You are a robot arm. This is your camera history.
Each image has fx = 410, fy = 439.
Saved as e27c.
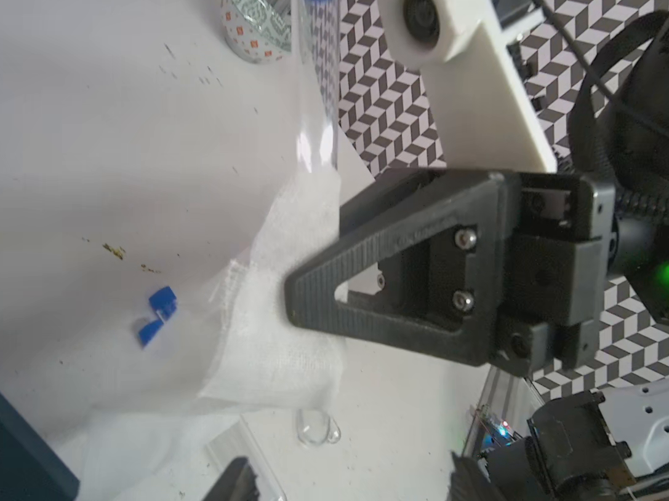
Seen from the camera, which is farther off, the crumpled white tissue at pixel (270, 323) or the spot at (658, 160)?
The spot at (658, 160)
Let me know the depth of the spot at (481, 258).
About 14.4 cm
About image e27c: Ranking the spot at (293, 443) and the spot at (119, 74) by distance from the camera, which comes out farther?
The spot at (119, 74)
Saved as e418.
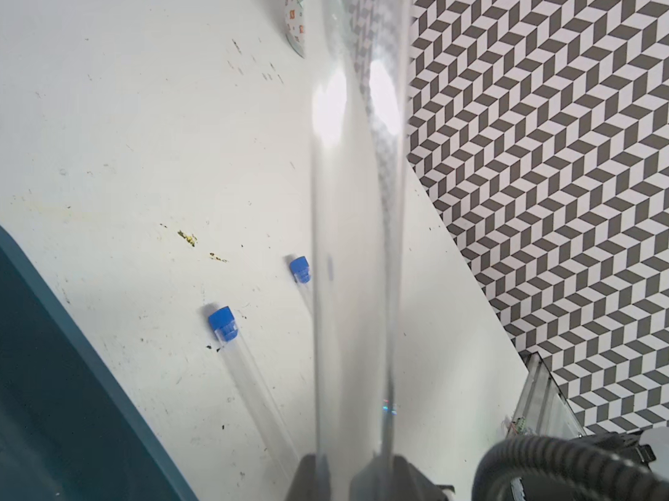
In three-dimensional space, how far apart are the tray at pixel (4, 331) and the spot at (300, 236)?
About 26.2 cm
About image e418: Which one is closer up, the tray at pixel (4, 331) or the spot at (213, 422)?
The tray at pixel (4, 331)
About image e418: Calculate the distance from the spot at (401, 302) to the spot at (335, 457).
About 43.2 cm
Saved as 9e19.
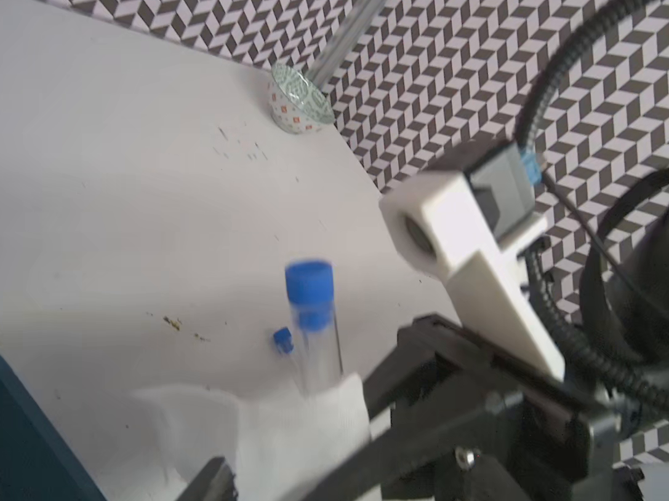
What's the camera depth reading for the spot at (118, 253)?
About 33.4 cm
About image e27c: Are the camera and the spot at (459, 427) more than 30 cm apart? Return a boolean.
True
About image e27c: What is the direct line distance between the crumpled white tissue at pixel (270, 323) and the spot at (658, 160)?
About 17.2 cm
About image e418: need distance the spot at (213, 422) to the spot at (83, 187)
About 16.4 cm
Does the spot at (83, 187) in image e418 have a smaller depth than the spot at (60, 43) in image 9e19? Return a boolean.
True
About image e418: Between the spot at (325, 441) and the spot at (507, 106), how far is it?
About 72.8 cm
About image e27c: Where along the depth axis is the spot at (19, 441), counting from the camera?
About 15.2 cm
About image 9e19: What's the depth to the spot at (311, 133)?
About 70.6 cm
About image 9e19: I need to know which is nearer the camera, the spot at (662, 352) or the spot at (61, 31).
The spot at (662, 352)
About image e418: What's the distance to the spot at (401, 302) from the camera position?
About 49.6 cm
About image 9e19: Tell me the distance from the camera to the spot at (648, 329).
About 17.4 cm
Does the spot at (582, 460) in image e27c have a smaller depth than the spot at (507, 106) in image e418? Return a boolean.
True
